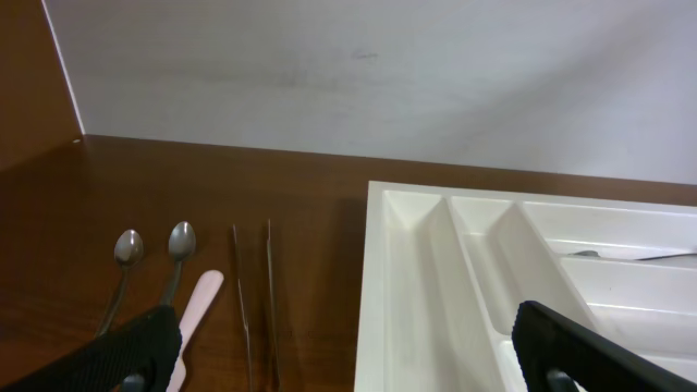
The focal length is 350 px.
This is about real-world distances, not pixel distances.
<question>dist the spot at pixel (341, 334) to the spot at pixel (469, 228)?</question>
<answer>21.6 cm</answer>
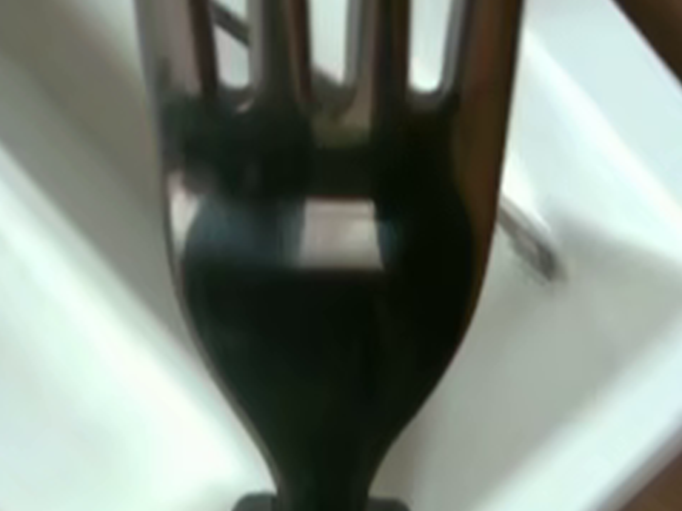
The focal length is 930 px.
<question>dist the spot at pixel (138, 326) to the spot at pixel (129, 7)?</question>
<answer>7.8 cm</answer>
